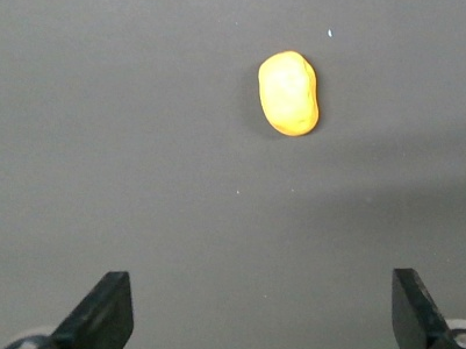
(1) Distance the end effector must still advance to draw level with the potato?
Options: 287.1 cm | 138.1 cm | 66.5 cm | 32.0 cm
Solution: 32.0 cm
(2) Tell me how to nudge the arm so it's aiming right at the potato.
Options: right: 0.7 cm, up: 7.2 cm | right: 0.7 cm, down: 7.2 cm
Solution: right: 0.7 cm, up: 7.2 cm
